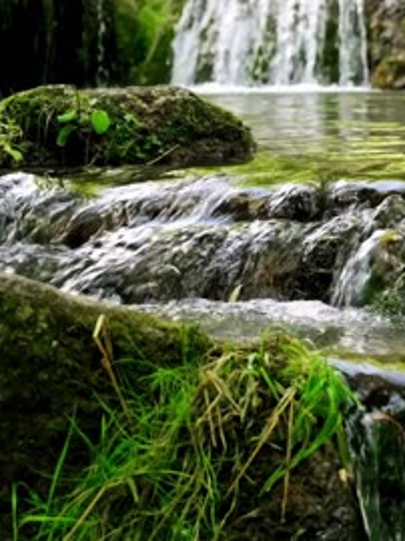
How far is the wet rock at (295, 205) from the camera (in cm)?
378.7
